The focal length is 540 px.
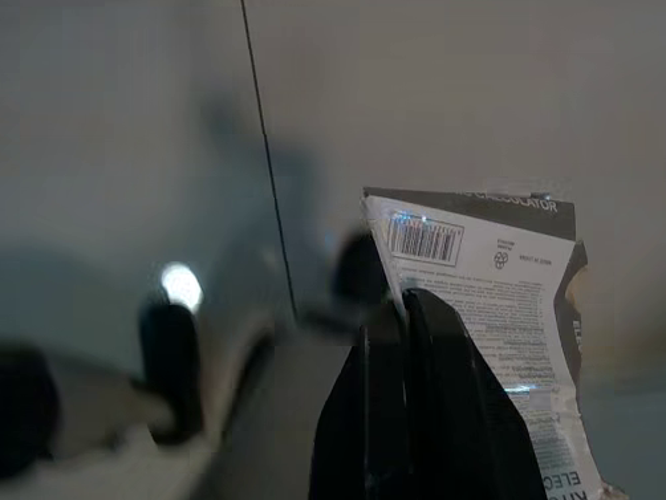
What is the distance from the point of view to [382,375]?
83 millimetres

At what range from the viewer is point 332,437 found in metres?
0.075

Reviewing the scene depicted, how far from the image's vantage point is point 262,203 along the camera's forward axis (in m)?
0.710

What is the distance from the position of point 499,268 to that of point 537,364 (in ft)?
0.090

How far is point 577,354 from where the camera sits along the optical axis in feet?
0.500

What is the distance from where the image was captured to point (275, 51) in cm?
70.0

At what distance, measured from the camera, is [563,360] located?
0.147 metres

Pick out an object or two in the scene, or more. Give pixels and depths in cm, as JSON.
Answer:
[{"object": "printed wrapper", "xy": [500, 307], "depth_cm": 14.0}]

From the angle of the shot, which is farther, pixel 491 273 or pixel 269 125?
pixel 269 125

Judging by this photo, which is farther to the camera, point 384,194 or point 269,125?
point 269,125

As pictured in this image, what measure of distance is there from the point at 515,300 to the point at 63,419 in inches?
16.92

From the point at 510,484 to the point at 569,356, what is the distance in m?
0.093

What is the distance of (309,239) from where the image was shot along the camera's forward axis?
70.6 cm

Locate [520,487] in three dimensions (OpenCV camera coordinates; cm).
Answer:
(2.4, 3.0, 6.7)

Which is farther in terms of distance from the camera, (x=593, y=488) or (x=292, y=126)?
(x=292, y=126)

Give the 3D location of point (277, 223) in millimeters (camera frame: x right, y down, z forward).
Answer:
(-72, -35, 711)

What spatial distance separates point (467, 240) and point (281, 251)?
0.581 meters

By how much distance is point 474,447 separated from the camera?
0.232 ft
